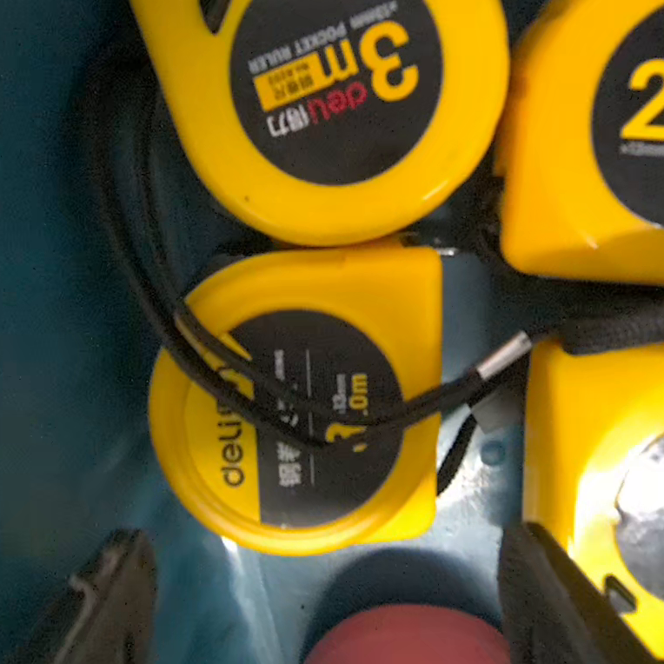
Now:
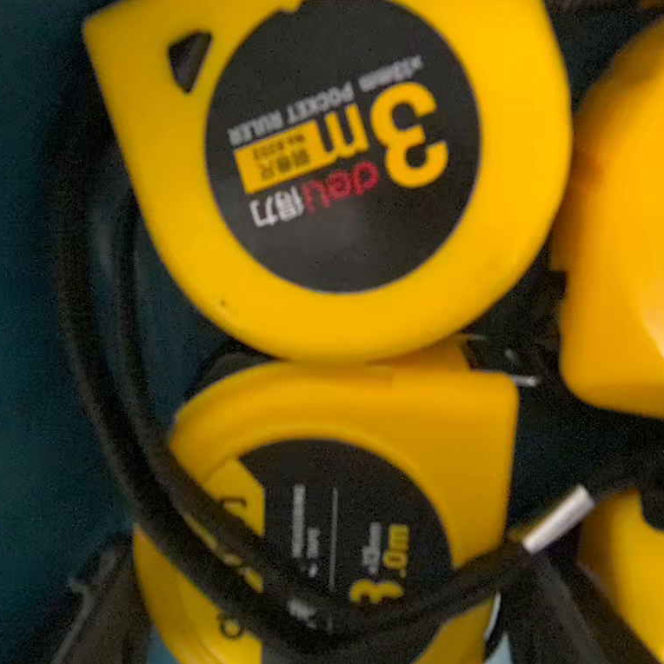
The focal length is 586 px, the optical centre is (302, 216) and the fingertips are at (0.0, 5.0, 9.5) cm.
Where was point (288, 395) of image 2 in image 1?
[270, 278]
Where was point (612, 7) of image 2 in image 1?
out of view
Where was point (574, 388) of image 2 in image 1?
[510, 259]
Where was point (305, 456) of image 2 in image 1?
[284, 325]
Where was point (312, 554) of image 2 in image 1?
[292, 407]
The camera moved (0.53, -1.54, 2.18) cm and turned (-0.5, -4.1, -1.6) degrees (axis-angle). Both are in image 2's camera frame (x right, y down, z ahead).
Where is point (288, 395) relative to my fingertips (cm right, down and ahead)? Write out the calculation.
In image 1: (270, 278)
Lens distortion: small
Without the rotation = (270, 278) rotated by (0.5, 4.1, 1.6) degrees = (310, 272)
Parallax in y = 272 - 395 = -123 px
Pixels from centre = 272 - 216 = 56 px
Depth = (focal length * move down - pixels from centre * move ahead) / parallax = (586 * (-1.54) - 56 * 2.18) / (-123) = (-902.44 - 122.08) / (-123) = -1024.52 / (-123) = 8.3 cm
Right of the camera = (x - centre x) * depth / focal length = (288 - 302) * 8.3 / 586 = -0.2 cm
Down from the camera = (y - centre y) * depth / focal length = (395 - 216) * 8.3 / 586 = 2.5 cm
From the fingertips = (right, down, depth) - fingertips = (-0.2, 2.5, 8.3) - (0.0, 5.0, 9.5) = (-0.2, -2.5, -1.2) cm
Is that point where the fingertips would close? no
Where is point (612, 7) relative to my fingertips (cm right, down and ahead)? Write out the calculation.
In image 1: out of view, so can't triangulate
Estimated depth: about 8.1 cm
Right of the camera: about 4.2 cm
Down from the camera: about -2.7 cm
From the fingertips = (right, down, depth) - fingertips = (4.2, -2.7, 8.1) - (0.0, 5.0, 9.5) = (4.2, -7.7, -1.4) cm
Is that point where the fingertips would close? no
